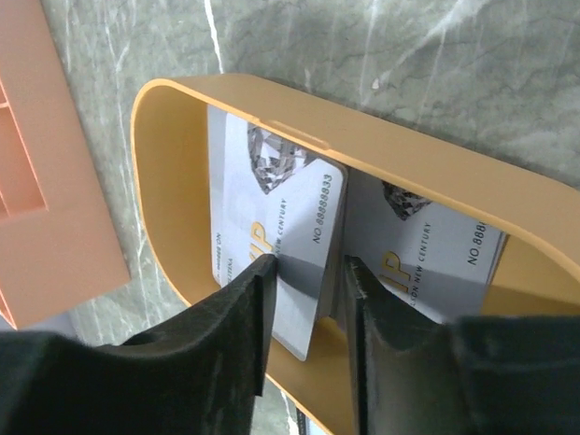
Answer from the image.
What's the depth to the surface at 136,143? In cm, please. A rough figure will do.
I'd estimate 18 cm.
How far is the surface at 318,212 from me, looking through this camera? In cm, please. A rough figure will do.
13 cm, roughly.
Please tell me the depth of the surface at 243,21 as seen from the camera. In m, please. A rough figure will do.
It's about 0.17 m away.
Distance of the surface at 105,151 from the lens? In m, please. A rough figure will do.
Looks like 0.32 m.
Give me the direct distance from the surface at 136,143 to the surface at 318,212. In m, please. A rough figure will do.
Around 0.09 m.
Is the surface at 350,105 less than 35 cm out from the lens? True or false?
true
